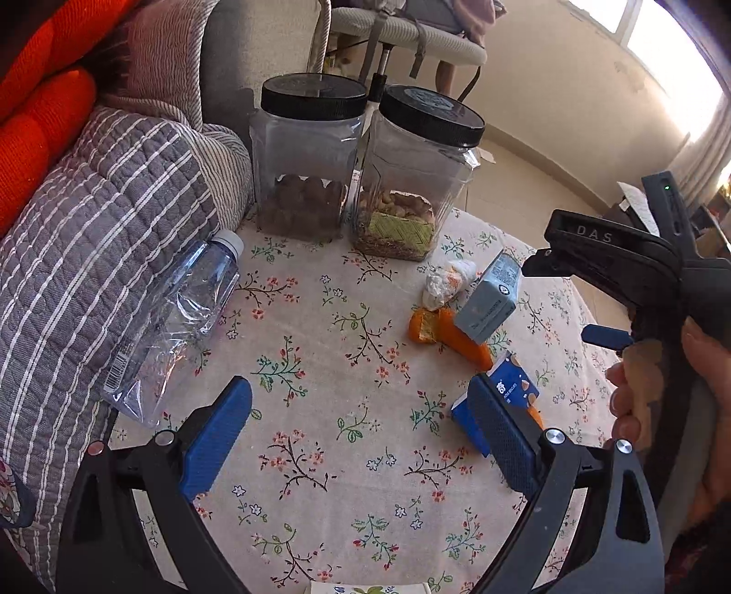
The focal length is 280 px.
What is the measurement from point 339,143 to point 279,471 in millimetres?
262

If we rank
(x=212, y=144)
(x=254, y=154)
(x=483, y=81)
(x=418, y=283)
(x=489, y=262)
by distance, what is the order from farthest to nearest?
(x=483, y=81)
(x=489, y=262)
(x=418, y=283)
(x=254, y=154)
(x=212, y=144)

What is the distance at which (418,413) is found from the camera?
0.724 feet

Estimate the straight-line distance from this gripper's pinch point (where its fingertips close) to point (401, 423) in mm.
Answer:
109

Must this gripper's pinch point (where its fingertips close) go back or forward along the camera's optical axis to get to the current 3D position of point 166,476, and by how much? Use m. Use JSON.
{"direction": "back", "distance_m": 0.082}

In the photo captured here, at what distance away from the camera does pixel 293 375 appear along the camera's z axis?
0.217 meters

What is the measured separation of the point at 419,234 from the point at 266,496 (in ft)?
0.910

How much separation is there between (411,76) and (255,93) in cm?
56.6

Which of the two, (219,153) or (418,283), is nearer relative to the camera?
(219,153)

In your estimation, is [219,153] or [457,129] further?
[219,153]

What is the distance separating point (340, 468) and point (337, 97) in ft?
0.917

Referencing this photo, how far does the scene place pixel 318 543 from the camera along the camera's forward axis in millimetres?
150

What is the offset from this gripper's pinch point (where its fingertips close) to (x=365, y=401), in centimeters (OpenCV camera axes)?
(0.4, 4.5, 8.7)

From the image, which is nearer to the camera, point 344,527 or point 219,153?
point 344,527

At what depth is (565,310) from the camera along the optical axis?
32.2 centimetres

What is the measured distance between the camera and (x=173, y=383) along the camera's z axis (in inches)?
7.43

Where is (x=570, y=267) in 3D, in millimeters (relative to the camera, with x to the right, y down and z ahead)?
(128, -22, 135)

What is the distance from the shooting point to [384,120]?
19.1cm

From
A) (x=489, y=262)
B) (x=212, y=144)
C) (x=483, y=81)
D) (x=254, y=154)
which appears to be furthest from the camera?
(x=483, y=81)

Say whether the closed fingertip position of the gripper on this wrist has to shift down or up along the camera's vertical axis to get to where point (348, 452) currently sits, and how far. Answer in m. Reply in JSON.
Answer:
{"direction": "down", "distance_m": 0.079}

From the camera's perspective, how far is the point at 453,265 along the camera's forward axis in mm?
274

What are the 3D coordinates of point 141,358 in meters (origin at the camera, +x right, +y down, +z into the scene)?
(-0.156, 0.040, 0.154)

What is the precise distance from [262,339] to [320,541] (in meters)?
0.172

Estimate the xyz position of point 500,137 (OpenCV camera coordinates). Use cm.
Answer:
(80.7, -95.3, 127.2)

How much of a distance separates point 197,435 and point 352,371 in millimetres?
167

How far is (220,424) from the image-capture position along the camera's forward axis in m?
0.081

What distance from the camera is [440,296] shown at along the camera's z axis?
25.3cm
